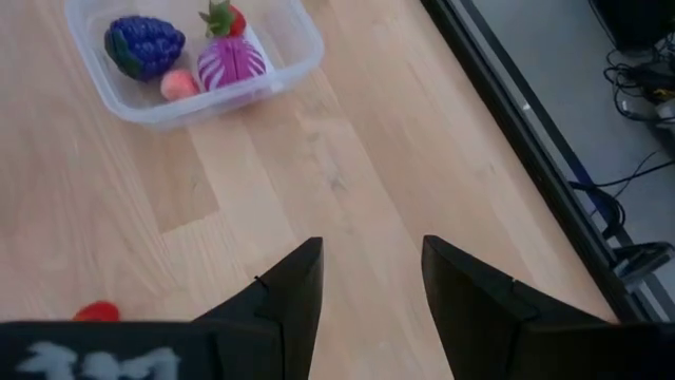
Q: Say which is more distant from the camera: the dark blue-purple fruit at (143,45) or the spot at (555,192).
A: The spot at (555,192)
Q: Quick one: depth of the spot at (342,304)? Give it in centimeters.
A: 28 centimeters
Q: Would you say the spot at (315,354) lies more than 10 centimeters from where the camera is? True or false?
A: True
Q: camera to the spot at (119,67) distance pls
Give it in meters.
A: 0.27 meters
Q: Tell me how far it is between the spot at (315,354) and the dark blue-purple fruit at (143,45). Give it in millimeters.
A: 271 millimeters
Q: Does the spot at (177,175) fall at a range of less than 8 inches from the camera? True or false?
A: False
